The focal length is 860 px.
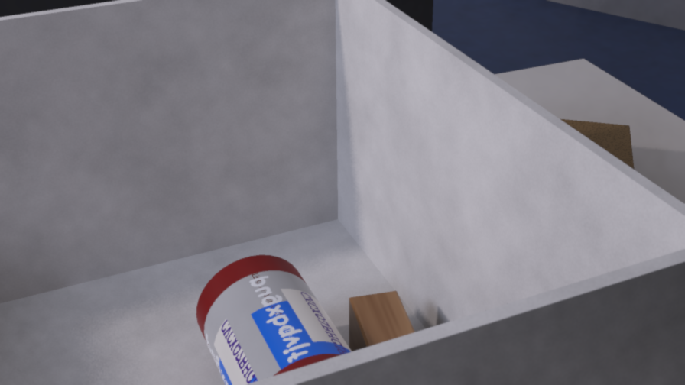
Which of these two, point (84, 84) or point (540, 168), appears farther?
point (84, 84)

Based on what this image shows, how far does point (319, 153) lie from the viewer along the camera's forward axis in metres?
0.541

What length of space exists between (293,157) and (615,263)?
0.870ft

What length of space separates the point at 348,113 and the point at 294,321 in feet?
0.536

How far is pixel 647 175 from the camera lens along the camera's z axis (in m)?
0.625

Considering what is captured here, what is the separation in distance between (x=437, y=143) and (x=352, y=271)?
0.446 ft

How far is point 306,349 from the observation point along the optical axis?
1.238ft

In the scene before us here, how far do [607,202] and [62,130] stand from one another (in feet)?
0.969

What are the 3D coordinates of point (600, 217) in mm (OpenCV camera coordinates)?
(93, 9, 310)

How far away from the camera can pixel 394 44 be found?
436mm

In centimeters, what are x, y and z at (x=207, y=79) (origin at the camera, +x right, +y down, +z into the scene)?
(-7.6, -6.4, 48.5)

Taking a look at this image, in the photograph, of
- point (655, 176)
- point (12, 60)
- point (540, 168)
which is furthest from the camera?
point (655, 176)

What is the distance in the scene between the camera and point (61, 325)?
48.3 cm

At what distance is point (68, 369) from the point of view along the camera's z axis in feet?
1.486

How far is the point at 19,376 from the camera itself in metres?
0.448

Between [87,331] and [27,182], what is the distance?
0.089 m

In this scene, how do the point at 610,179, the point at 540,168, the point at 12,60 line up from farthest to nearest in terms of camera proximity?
the point at 12,60
the point at 540,168
the point at 610,179

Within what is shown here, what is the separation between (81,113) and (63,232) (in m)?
0.075

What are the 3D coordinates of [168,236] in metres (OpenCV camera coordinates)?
(-0.106, 0.027, 0.525)

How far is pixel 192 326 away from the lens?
481 millimetres

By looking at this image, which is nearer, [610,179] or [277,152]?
[610,179]

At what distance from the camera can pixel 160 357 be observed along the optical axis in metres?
0.460

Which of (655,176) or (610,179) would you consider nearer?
(610,179)
